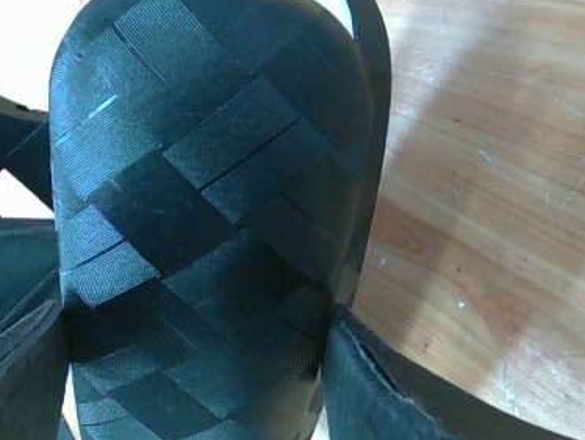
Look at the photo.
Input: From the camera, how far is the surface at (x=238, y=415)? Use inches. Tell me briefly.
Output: About 5.1 in.
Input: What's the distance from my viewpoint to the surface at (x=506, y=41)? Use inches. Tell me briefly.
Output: 6.3 in from the camera.
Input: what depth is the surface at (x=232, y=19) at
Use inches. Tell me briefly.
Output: About 4.1 in.
